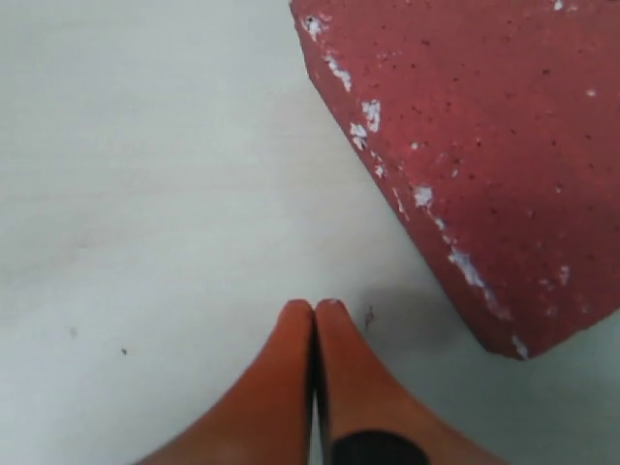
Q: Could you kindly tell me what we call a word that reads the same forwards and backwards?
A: A palindrome
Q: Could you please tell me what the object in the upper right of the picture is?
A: A worn red block
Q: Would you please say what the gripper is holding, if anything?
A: Nothing
Q: Kindly provide the distance between pixel [34, 432] and the tilted brick at [484, 145].
A: ~15.0 centimeters
Q: How far back from the lens is pixel [34, 432]?
A: ~14.0 centimeters
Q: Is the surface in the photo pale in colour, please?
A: Yes, the surface is pale.
